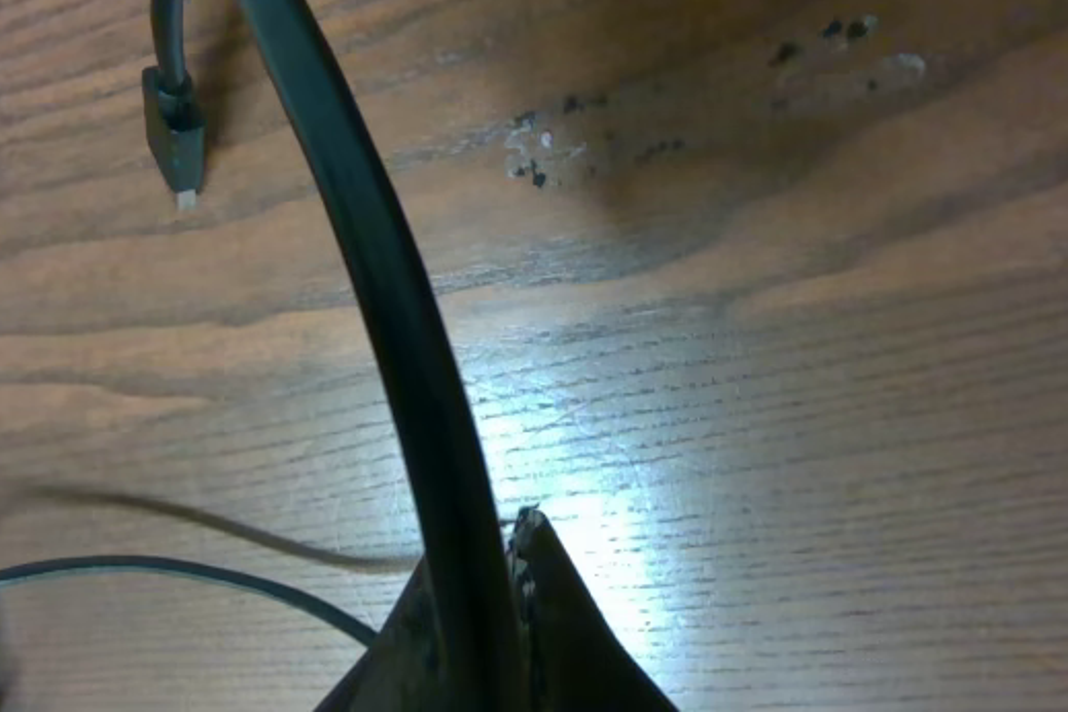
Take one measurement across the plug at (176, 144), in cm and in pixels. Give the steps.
Real span ≈ 2.8 cm
Edge pixels: (172, 93), (181, 206)
Span in the image = √((181 − 172)² + (206 − 93)²) = 113 px
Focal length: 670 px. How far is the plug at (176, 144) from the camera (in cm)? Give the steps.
Depth = focal length × real span / span in the image = 670 × 2.8 / 113 = 16.6 cm
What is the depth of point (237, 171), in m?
0.161
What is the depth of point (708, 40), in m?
0.131
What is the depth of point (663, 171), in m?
0.140
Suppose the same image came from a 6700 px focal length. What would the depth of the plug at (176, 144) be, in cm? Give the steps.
Depth = focal length × real span / span in the image = 6700 × 2.8 / 113 = 166.0 cm
